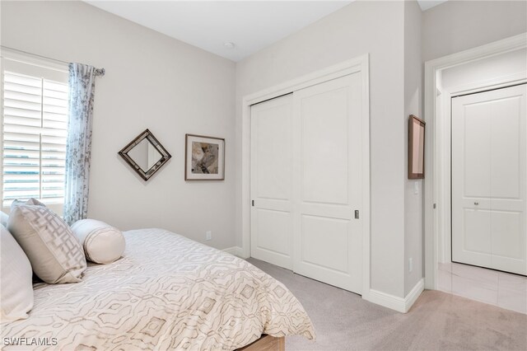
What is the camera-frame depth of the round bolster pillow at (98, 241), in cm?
148.9
